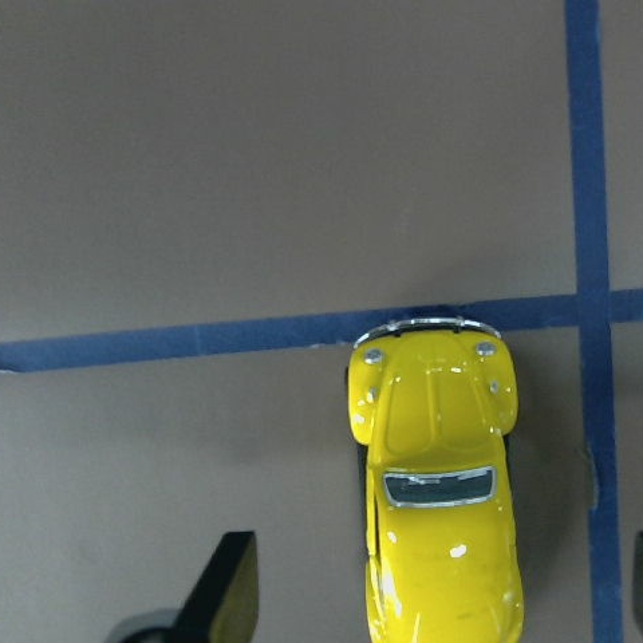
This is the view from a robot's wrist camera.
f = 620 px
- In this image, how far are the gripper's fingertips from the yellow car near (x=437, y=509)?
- 0.9 centimeters, roughly.
